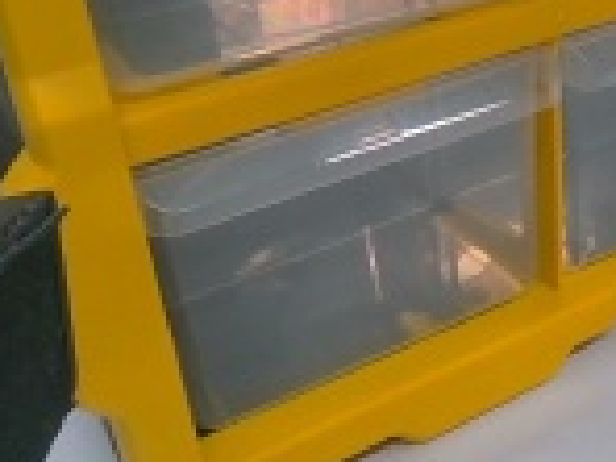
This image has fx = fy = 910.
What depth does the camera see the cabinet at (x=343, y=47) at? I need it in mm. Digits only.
214
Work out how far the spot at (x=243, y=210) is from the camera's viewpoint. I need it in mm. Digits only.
209
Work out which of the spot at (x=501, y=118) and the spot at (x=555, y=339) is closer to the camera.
spot at (x=501, y=118)
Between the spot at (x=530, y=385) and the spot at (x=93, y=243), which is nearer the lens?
spot at (x=93, y=243)
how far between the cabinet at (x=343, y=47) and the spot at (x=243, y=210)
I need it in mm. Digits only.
46
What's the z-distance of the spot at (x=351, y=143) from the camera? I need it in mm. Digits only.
216
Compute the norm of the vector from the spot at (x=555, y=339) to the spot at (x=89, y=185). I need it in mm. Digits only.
153
